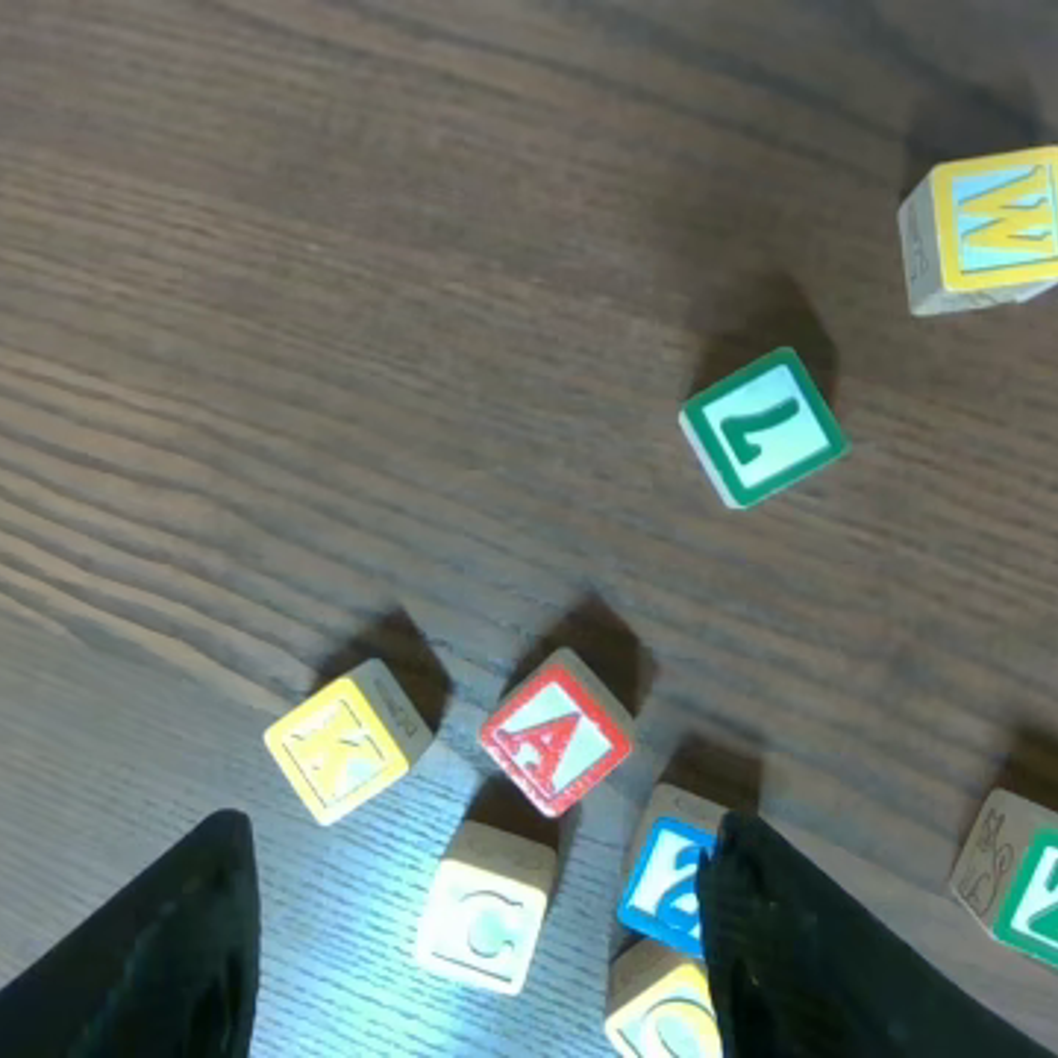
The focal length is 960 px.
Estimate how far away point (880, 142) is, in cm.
25.1
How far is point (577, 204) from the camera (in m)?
0.266
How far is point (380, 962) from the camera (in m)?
0.282
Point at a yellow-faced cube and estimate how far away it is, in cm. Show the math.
Pixel: (486, 900)
Edge pixels: (462, 979), (510, 834)
Span in the image = sqrt((510 - 462)**2 + (979 - 834)**2) = 153 px
Real span ~ 3.9 cm
Depth = focal length * real span / span in the image = 960 * 3.9 / 153 = 24.5 cm
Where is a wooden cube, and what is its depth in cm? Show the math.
Pixel: (351, 739)
Edge pixels: (289, 781), (409, 701)
Span in the image = sqrt((409 - 289)**2 + (781 - 701)**2) = 144 px
Real span ~ 3.8 cm
Depth = focal length * real span / span in the image = 960 * 3.8 / 144 = 25.3 cm
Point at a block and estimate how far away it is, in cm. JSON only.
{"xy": [1056, 891], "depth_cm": 22.1}
